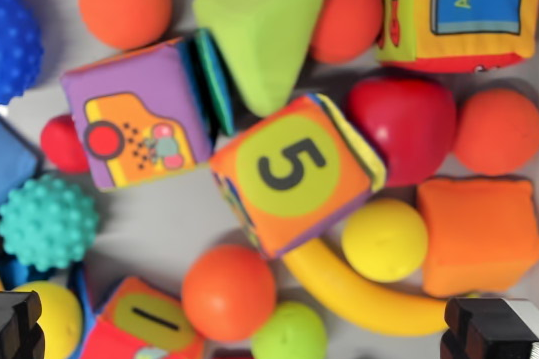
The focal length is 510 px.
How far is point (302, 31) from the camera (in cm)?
29.6
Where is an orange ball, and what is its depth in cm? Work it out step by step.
Position in the image: (229, 283)
Opposite edges: (198, 259), (259, 326)
Apparent size = sqrt((259 - 198)**2 + (326 - 259)**2) = 91 px
Actual size ~ 6.6 cm
Distance = focal length * actual size / apparent size = 510 * 6.6 / 91 = 37.0 cm
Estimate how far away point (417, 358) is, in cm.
44.9
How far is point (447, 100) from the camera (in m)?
0.328
